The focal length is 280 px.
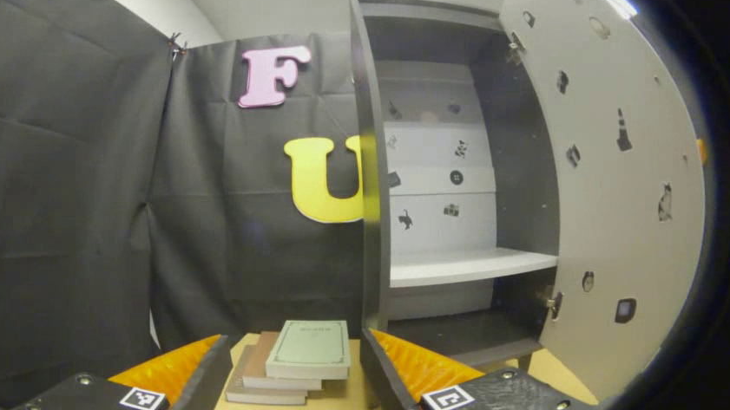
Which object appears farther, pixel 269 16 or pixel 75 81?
pixel 269 16

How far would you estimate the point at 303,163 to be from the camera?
927 millimetres

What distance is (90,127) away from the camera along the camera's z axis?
0.510 metres

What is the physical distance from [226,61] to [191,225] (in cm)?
82.5

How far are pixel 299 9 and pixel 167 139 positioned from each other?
2.034m

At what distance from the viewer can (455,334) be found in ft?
1.922

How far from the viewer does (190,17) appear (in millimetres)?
1410

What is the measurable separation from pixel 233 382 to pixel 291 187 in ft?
2.319

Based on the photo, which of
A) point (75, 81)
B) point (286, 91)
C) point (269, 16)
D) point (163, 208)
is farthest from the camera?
point (269, 16)

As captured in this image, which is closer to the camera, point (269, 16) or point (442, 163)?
point (442, 163)

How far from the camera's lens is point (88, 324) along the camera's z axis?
426mm

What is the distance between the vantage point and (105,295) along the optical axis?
0.530 m

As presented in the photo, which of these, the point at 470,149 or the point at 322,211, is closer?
the point at 470,149

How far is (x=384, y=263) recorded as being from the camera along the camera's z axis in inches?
16.93

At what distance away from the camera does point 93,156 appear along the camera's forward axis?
1.746 feet

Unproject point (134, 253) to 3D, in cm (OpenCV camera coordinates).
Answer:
(-78.3, 20.8, 70.1)

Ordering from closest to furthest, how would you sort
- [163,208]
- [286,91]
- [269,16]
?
[163,208] < [286,91] < [269,16]

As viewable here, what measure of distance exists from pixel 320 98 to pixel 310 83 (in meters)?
0.093

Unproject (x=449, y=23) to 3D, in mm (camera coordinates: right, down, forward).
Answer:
(239, -477, 511)

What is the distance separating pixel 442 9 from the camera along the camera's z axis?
49.3cm

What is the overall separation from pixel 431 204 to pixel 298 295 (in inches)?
21.81

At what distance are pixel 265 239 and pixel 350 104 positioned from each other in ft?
2.126

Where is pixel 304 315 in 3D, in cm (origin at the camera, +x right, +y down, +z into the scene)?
(-19.2, 44.3, 88.1)
